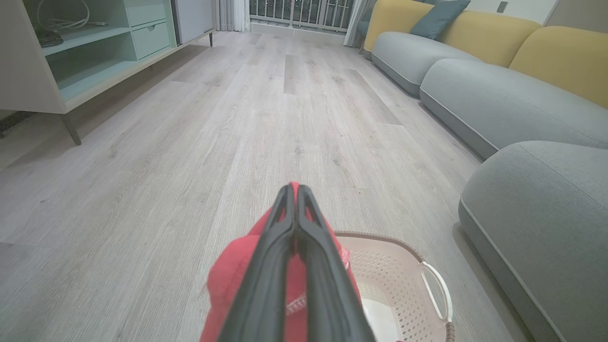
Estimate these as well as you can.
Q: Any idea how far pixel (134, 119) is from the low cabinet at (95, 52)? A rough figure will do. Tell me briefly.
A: Straight line: 45 cm.
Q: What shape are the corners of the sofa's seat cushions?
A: Rounded.
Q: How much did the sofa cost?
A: The photo can't show that.
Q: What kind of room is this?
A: A living room.
